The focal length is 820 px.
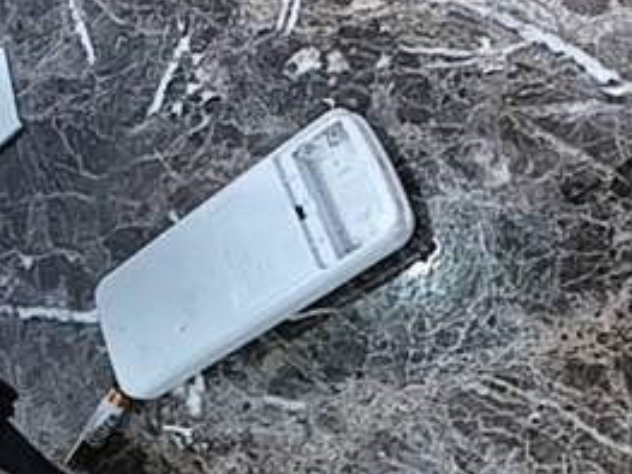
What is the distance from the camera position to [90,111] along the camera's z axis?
37.8 centimetres

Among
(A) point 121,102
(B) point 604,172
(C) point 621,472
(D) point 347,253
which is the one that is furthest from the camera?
(A) point 121,102

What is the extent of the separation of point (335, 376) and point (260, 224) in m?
0.059

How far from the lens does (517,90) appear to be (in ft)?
0.879

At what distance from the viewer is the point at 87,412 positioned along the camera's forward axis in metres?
0.339

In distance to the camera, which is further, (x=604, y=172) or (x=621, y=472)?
(x=604, y=172)

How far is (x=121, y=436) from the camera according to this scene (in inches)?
12.84

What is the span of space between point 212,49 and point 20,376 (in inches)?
6.92

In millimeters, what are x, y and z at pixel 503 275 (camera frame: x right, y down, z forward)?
(60, 12, 258)

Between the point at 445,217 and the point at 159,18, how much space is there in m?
0.173

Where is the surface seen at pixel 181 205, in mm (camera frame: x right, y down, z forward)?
(-55, -13, 335)

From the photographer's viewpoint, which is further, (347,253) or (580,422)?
(347,253)

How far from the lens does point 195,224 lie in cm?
30.3

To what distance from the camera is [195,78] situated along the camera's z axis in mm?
345

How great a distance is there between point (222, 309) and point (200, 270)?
18mm

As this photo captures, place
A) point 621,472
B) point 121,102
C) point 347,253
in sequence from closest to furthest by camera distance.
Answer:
point 621,472
point 347,253
point 121,102

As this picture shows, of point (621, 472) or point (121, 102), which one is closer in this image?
point (621, 472)

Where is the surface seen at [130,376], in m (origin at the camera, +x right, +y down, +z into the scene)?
(-0.071, 0.053, 0.306)

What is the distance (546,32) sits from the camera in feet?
0.874

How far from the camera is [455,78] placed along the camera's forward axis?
281 mm

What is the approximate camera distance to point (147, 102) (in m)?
0.358

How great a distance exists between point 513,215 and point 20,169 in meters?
0.254

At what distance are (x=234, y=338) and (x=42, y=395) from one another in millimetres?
123
